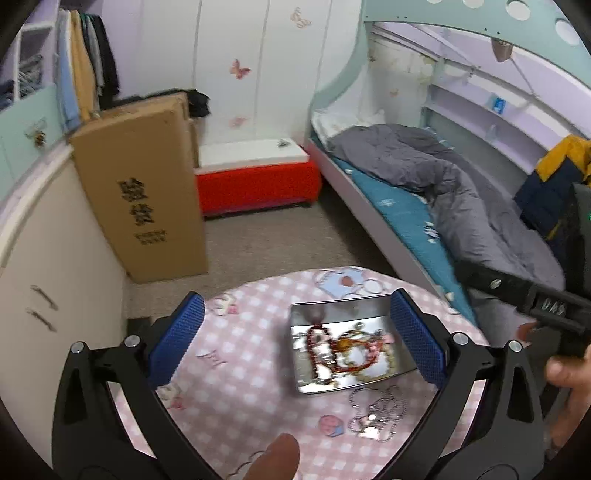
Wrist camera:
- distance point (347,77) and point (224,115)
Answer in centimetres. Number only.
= 88
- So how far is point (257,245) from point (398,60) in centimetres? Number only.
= 175
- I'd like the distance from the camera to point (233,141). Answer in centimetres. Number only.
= 141
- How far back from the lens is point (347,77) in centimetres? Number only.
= 132
